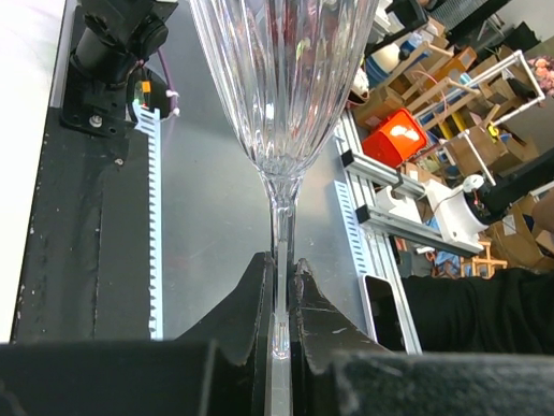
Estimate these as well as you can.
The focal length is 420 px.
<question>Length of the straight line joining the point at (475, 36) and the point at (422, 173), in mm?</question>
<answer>About 2471 mm.</answer>
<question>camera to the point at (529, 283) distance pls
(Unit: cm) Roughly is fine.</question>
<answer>About 97 cm.</answer>
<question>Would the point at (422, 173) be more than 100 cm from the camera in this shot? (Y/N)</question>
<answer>Y.</answer>
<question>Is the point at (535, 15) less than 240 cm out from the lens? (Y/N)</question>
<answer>N.</answer>
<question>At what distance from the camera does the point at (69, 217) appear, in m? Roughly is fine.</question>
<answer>About 0.40 m.</answer>
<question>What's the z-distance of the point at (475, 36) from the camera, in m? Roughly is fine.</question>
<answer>About 4.28 m.</answer>
